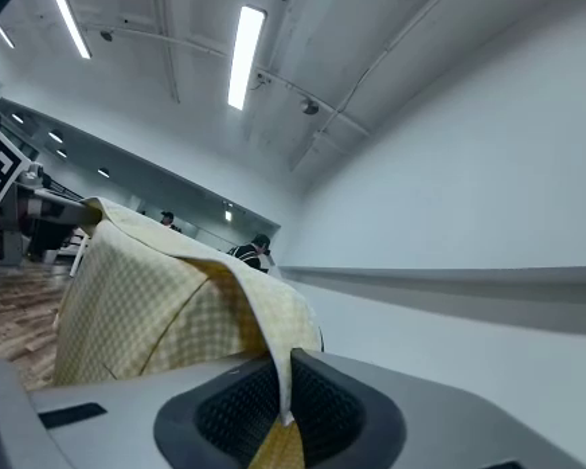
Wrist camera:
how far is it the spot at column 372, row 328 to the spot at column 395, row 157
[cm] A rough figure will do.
123
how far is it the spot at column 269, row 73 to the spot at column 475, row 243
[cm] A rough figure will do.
235
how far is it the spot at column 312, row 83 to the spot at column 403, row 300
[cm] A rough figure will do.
236
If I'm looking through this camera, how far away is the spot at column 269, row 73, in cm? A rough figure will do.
188
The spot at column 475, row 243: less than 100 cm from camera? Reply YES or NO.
YES
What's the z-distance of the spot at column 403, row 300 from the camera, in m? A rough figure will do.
0.98
